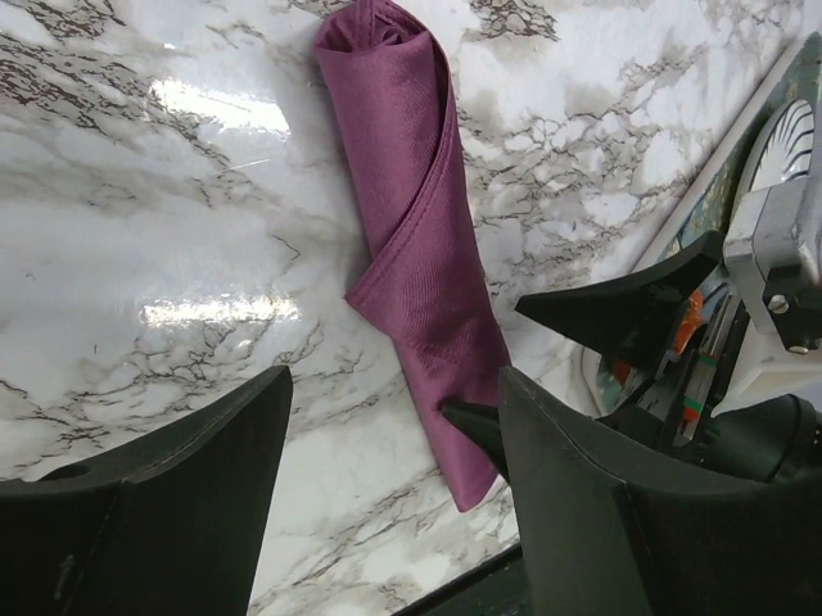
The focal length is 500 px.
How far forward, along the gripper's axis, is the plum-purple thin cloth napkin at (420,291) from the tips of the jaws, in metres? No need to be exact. 0.07 m.
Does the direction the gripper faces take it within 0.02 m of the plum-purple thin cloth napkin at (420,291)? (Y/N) N.
